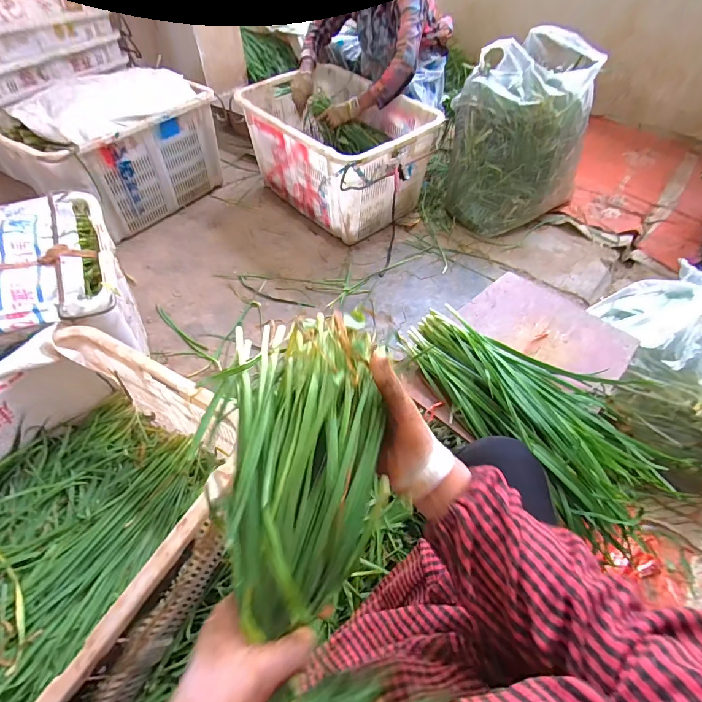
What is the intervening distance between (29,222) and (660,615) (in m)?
1.280

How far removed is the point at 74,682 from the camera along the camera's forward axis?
1.345ft

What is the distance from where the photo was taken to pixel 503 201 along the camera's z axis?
1.382 metres

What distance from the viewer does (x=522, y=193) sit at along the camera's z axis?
53.12 inches

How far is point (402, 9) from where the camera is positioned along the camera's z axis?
4.160ft

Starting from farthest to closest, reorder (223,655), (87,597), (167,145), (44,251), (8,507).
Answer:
(167,145) > (44,251) > (8,507) > (87,597) > (223,655)

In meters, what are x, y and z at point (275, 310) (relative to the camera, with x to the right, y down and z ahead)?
(-0.252, -0.136, 1.252)

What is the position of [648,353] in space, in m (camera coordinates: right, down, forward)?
(0.670, 0.006, 0.849)

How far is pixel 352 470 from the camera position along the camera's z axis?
32.6 centimetres

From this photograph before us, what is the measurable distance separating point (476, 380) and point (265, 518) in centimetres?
46.8

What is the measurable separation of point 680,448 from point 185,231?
1703mm

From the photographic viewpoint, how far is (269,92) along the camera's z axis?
5.066ft

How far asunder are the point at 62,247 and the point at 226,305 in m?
0.478

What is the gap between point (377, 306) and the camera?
1.247 m

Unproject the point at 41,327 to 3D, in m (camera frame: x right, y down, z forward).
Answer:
(-0.579, -0.043, 0.705)

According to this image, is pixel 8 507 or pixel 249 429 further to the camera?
pixel 8 507

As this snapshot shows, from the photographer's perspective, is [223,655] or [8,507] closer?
[223,655]

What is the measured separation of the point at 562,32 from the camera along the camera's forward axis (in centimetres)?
126.4

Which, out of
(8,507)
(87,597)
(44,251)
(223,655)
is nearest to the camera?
(223,655)

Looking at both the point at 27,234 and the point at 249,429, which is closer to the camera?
the point at 249,429

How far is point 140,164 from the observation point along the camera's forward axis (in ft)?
4.416

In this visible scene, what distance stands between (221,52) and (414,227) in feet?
4.309

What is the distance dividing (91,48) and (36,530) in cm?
183.1
